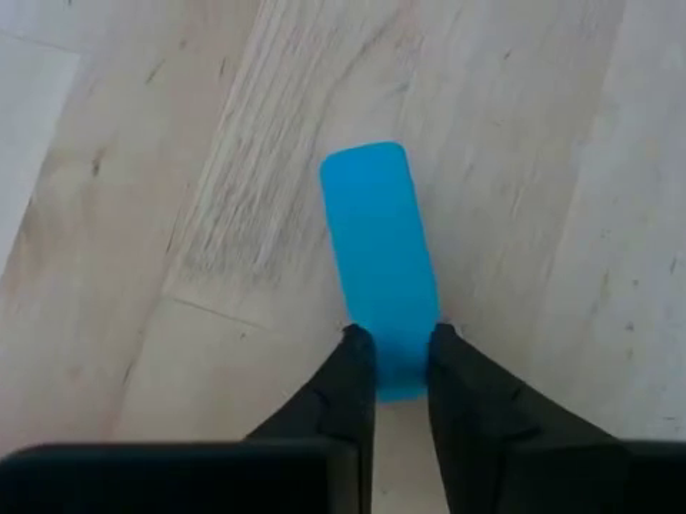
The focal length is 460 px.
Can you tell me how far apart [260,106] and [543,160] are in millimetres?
69

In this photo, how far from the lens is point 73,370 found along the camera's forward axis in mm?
117

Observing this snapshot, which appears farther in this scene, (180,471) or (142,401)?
(142,401)

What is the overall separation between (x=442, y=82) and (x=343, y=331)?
0.208 ft

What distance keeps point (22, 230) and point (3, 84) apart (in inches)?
1.63

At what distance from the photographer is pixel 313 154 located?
0.371ft

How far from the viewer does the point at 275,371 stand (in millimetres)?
109

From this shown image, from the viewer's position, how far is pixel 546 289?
10.2cm

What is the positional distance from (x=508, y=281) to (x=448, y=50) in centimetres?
5.7

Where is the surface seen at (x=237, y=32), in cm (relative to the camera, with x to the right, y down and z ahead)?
(-2.7, -5.8, 11.9)

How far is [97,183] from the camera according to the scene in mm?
121

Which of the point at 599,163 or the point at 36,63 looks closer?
the point at 599,163

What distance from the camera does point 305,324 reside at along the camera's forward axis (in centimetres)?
10.9

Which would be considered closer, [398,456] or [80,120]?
[398,456]

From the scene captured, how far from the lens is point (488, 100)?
0.108m

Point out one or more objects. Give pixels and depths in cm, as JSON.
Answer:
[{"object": "light-blue block", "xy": [380, 257], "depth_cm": 9.6}]

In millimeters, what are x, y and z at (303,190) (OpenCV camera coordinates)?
(-9, -16, 113)

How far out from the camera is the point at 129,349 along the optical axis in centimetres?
11.5
